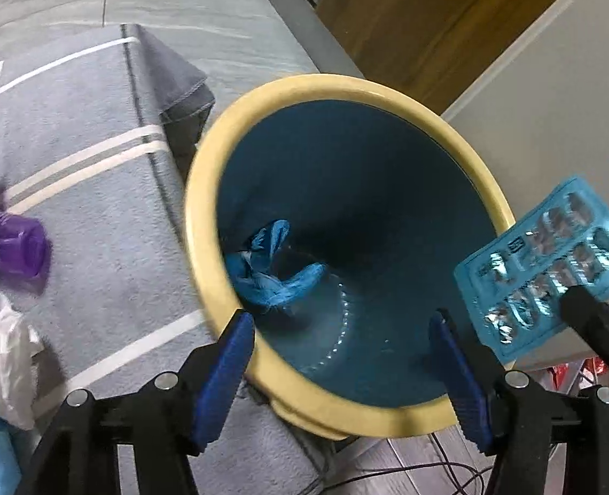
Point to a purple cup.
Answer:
(8, 246)

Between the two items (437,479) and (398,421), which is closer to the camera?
(398,421)

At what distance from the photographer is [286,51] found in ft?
2.05

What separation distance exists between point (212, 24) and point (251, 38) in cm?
9.9

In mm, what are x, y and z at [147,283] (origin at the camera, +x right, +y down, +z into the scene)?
(-81, 19, 155)

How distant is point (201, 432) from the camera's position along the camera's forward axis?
2.69 inches

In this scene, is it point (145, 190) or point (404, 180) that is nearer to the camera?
point (145, 190)

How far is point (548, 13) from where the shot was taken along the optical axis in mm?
164

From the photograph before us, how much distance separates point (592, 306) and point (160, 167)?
9.52 inches

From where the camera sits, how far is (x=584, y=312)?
101 millimetres

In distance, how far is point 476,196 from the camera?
0.817 feet

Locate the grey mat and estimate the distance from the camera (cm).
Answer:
(95, 163), 16.7 cm

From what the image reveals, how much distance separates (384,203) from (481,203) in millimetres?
95

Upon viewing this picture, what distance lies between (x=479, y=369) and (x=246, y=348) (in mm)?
76

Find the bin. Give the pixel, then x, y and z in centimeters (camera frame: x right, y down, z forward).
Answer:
[217,185], at (-4.4, -3.0, 15.8)

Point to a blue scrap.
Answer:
(276,293)

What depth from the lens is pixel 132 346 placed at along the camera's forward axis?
141 mm

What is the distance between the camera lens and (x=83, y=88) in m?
0.18

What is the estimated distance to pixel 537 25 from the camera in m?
0.18

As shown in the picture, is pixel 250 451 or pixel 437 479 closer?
pixel 250 451

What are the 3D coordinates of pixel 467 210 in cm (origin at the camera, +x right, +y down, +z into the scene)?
(14.0, -3.2, 25.9)
